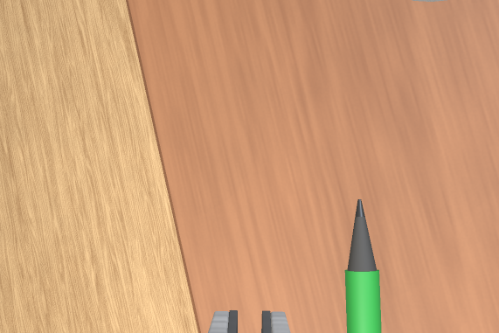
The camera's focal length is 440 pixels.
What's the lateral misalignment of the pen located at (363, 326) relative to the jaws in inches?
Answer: right 1.4 inches
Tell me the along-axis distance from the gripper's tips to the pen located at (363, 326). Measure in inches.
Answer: 1.5 inches
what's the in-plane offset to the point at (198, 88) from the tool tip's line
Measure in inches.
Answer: left 0.8 inches and up 1.3 inches
